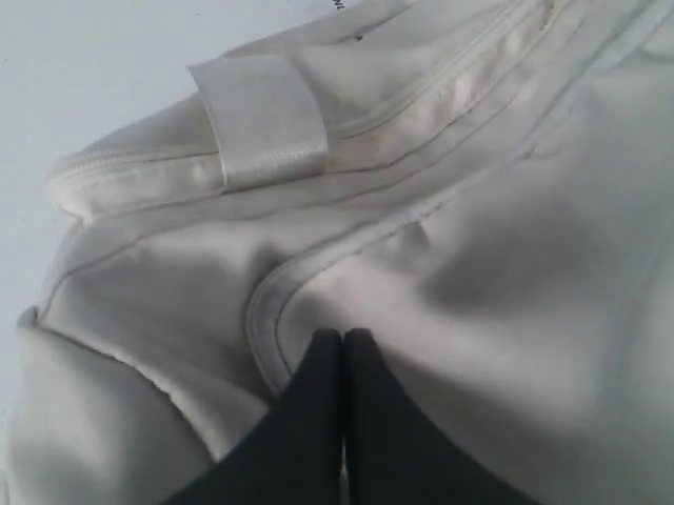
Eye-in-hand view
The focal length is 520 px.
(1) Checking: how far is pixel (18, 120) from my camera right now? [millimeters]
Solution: 331 mm.
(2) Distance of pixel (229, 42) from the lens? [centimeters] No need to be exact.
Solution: 36 cm.
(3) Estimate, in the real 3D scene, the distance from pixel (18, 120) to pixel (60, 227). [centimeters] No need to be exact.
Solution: 8 cm.
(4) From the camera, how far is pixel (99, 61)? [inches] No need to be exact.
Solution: 14 in.
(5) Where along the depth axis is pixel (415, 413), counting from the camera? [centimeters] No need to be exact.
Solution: 8 cm.
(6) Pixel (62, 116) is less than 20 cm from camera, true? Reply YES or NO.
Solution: NO.
